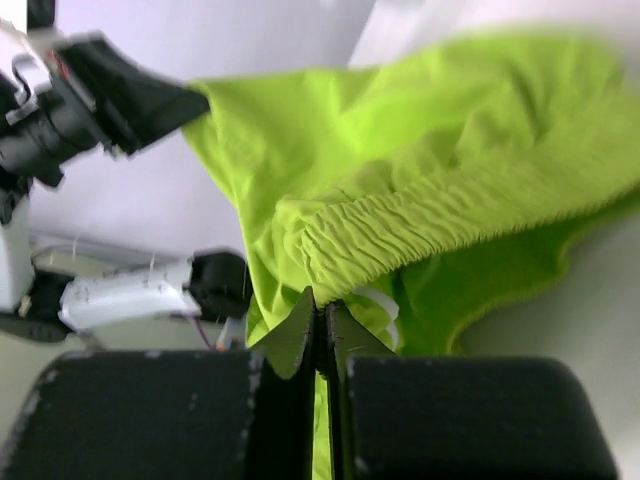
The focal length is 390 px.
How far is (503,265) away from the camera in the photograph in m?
0.22

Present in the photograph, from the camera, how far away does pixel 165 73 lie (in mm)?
673

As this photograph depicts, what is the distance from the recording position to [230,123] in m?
0.34

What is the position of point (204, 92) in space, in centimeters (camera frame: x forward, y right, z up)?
(36.7, -11.3, 14.1)

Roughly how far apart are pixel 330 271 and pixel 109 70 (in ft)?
1.07

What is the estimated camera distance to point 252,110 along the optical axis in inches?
13.77

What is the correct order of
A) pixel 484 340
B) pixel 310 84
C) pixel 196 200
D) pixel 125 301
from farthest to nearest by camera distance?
pixel 196 200
pixel 125 301
pixel 310 84
pixel 484 340

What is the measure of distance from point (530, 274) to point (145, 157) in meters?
0.75

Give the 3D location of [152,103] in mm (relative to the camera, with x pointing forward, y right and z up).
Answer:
(366, -163, 131)

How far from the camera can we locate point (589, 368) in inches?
7.28

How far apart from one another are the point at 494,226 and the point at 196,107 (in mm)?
310

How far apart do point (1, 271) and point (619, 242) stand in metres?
0.63

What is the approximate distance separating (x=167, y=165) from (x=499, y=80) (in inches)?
27.23

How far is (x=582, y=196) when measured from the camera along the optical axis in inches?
6.82

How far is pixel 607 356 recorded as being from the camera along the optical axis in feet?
0.59

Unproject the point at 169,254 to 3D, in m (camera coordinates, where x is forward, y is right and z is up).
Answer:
(0.939, -0.373, -0.029)

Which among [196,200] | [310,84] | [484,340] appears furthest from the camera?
[196,200]

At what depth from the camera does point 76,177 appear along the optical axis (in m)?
0.77

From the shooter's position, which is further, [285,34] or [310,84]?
[285,34]

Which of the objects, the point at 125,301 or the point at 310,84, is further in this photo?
the point at 125,301

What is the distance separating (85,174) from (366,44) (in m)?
0.59

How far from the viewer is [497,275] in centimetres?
21.9

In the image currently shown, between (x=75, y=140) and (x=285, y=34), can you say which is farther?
(x=285, y=34)
